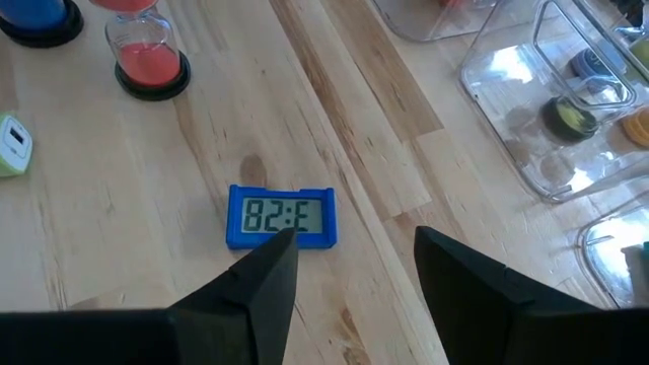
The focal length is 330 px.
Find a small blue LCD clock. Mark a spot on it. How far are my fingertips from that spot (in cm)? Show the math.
Where the fingertips would meet: at (362, 238), depth ≈ 10.9 cm
Small blue LCD clock: at (265, 211), depth ≈ 19.1 cm
Forward = object depth − fingertip depth = 19.1 − 10.9 = 8.2 cm
Right of the fingertips ≈ -4.9 cm
Down from the fingertips ≈ -0.2 cm
Total distance = √(forward² + right² + down²) = √(8.2² + (-4.9)² + (-0.2)²) = 9.6 cm
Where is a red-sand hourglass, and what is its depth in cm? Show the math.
Pixel: (152, 67)
Edge pixels: (114, 54), (172, 36)
Span in the image = √((172 − 114)² + (54 − 36)²) = 61 px
Physical span ≈ 3.5 cm
Depth = focal length × physical span / span in the image = 330 × 3.5 / 61 = 18.9 cm
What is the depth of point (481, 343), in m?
0.069
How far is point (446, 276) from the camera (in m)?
0.083
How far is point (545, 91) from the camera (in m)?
0.304
